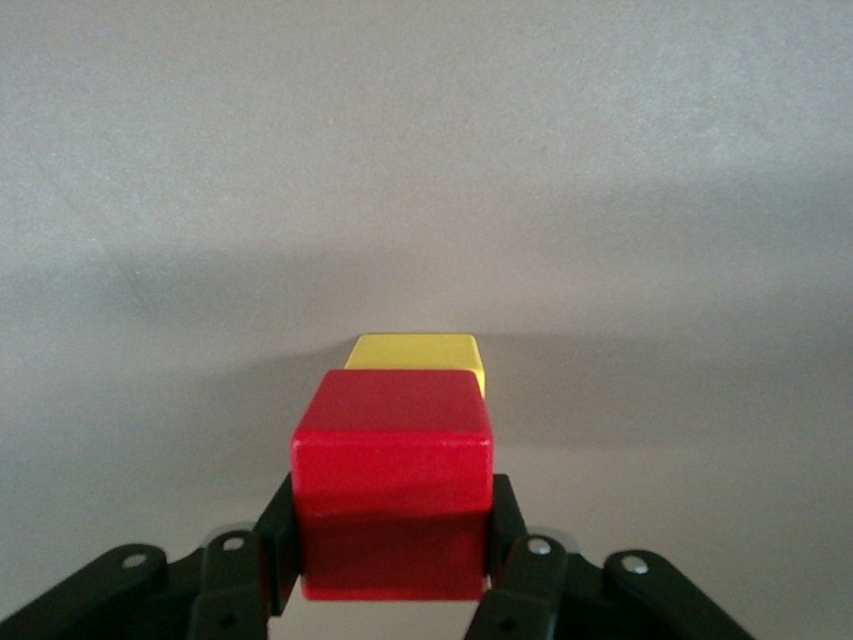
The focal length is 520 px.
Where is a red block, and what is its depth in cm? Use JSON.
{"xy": [392, 447], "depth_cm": 13.2}
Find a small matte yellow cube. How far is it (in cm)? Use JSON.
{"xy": [377, 350], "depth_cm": 20.5}
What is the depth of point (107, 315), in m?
0.23
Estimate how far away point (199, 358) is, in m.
0.24
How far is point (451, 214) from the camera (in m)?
0.22
